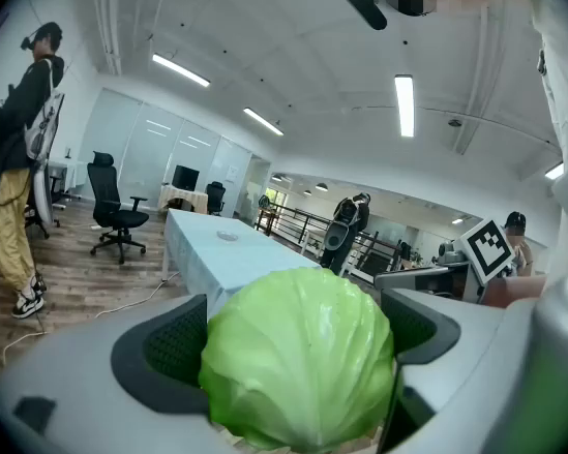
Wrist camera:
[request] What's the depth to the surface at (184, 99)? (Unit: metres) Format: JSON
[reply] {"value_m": 2.77}
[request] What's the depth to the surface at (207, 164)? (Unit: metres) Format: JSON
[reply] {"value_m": 3.87}
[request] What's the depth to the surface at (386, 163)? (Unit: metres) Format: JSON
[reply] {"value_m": 3.04}
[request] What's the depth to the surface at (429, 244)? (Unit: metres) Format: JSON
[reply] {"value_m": 3.67}
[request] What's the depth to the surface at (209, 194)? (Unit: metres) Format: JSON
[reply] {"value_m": 3.99}
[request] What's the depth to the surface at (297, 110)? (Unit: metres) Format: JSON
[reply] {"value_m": 3.68}
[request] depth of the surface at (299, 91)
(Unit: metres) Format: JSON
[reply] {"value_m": 2.93}
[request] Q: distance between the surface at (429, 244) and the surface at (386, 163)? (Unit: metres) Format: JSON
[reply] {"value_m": 2.96}
